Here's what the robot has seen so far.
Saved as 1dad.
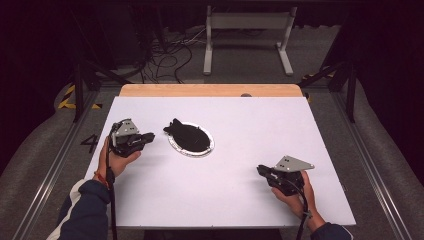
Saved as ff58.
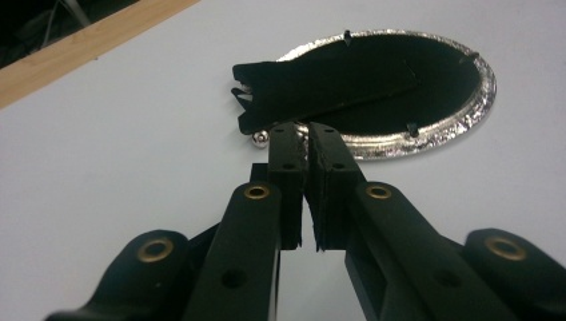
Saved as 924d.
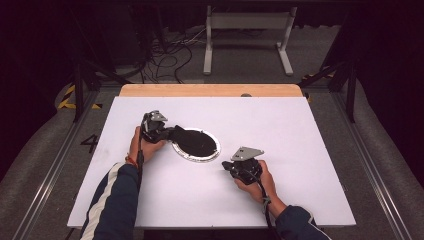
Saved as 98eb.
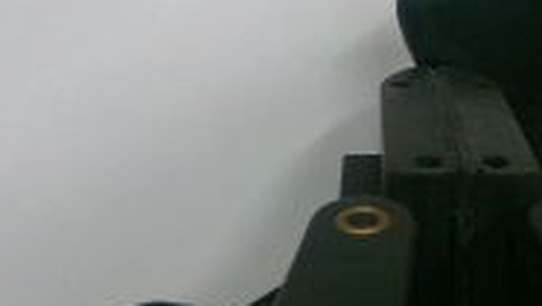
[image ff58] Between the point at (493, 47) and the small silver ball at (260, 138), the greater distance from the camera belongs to the point at (493, 47).
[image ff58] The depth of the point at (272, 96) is 20.8 centimeters.
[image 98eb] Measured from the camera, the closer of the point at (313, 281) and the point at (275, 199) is the point at (313, 281).
